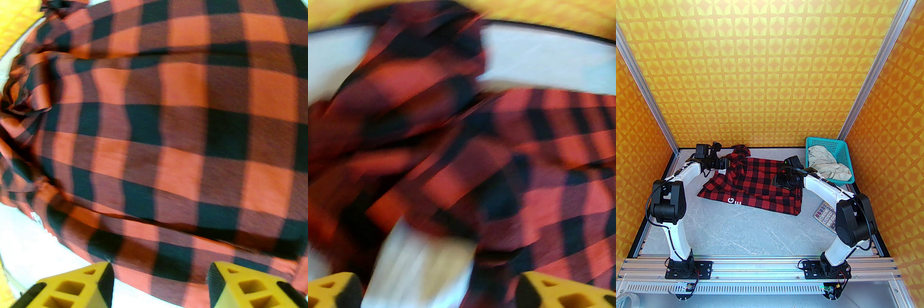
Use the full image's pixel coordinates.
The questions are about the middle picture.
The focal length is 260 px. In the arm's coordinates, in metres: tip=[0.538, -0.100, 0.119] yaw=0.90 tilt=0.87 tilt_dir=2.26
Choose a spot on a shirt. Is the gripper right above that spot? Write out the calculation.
Shirt: pixel (532, 178)
Where the gripper would land: (384, 258)
Error right in the picture ≈ 0.141 m
Error up in the picture ≈ 0.071 m
Picture right, in the arm's axes = (cos(yaw), sin(yaw)) = (cos(0.90), sin(0.90)) = (0.622, 0.783)
Picture up, in the arm's axes = (-sin(yaw), cos(yaw)) = (-0.783, 0.622)
Move = error right × picture right + error up × picture up = 0.141 × (0.622, 0.783) + 0.071 × (-0.783, 0.622) = (0.032, 0.155) m
Goal = tip + move = (0.538, -0.100) + (0.032, 0.155) = (0.570, 0.055) m
Length of the move = √(0.032² + 0.155²) = 0.158 m
Lined up (within 0.02 m)? 0.158 ≥ 0.02, so no
